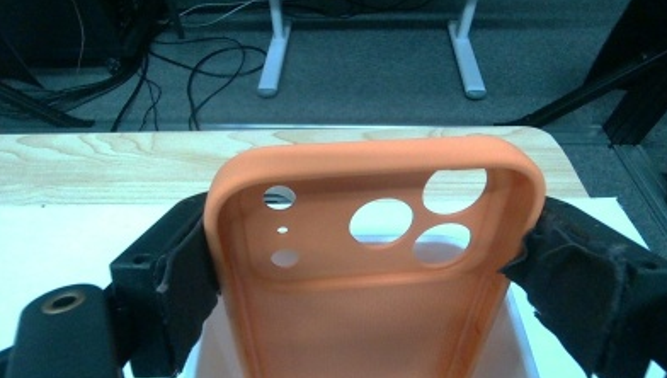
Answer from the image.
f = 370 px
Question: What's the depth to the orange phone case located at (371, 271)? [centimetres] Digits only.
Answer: 9.5

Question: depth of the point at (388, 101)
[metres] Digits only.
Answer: 1.311

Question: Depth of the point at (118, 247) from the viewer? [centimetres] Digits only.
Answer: 23.6

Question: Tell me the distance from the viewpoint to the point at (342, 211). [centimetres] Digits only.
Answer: 8.5

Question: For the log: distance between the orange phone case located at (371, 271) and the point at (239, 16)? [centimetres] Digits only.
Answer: 184.4

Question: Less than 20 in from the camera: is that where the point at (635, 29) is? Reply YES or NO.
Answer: NO

